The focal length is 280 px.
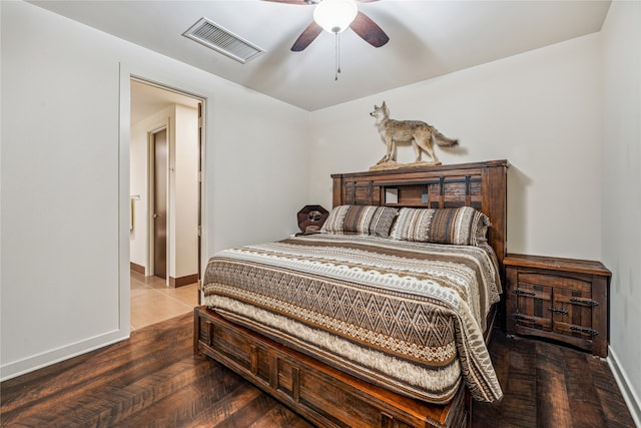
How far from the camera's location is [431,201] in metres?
3.03

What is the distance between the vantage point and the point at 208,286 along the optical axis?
208cm

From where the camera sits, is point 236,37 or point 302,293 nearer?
point 302,293

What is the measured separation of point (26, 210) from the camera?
1.95m

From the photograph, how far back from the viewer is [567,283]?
7.22ft

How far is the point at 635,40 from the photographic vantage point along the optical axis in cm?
156

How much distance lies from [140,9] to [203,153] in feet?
4.22

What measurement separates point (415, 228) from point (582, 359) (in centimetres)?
149

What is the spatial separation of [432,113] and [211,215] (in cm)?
271

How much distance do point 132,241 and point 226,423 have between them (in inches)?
172

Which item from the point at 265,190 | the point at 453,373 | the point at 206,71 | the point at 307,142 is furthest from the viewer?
the point at 307,142

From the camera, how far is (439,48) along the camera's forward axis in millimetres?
2586

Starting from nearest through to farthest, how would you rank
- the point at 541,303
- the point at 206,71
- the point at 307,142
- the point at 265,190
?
the point at 541,303 → the point at 206,71 → the point at 265,190 → the point at 307,142

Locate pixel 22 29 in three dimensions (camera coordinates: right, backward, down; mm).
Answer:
(-2032, -1930, -1257)

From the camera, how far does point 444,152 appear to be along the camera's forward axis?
3154 mm

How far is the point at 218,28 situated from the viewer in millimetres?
2262

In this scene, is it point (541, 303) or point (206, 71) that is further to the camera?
point (206, 71)

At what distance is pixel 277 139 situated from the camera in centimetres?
383

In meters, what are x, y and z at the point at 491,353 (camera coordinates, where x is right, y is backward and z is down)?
(1.30, -2.16, 1.06)

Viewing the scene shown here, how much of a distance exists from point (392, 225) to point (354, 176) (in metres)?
0.96

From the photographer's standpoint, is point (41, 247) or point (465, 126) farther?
point (465, 126)

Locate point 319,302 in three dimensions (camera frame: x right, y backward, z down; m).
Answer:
(0.00, -1.42, 0.44)

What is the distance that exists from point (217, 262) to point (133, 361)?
3.11 feet
